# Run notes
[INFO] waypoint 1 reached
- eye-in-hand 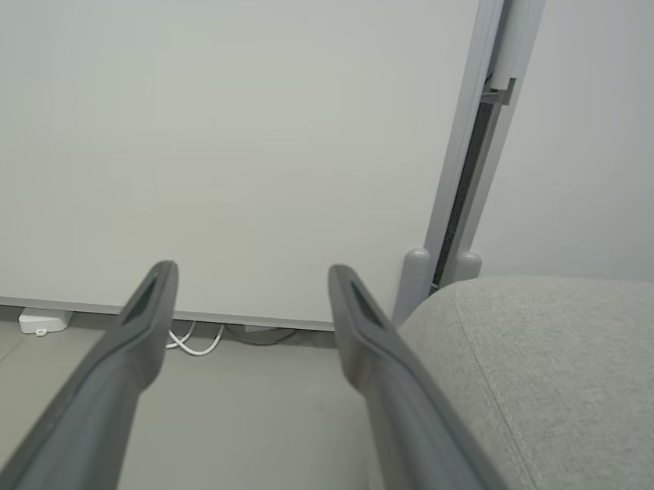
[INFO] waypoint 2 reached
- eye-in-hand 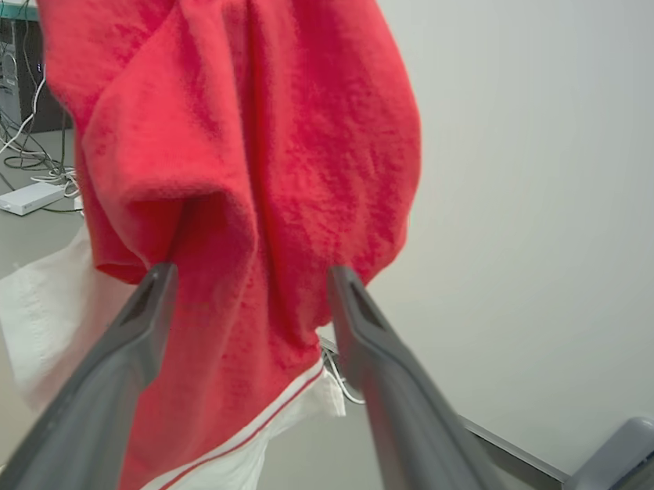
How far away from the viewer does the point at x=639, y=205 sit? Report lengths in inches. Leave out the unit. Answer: 21.9
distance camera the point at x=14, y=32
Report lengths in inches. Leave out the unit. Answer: 50.3
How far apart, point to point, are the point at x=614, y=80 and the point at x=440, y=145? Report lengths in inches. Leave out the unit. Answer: 8.4
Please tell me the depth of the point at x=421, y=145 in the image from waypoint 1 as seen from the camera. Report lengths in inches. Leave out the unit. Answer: 23.7
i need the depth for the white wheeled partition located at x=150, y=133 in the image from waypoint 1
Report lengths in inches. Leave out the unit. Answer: 22.0
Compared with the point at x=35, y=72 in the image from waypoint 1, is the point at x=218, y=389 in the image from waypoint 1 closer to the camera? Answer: Nope
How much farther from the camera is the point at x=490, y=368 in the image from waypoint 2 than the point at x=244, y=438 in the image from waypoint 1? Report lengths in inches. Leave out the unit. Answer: 4.9
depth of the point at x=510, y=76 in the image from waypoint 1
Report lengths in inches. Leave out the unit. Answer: 22.3
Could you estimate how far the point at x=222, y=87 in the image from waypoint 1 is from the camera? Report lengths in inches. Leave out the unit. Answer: 21.3
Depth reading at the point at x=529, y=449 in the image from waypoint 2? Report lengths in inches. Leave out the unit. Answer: 28.5
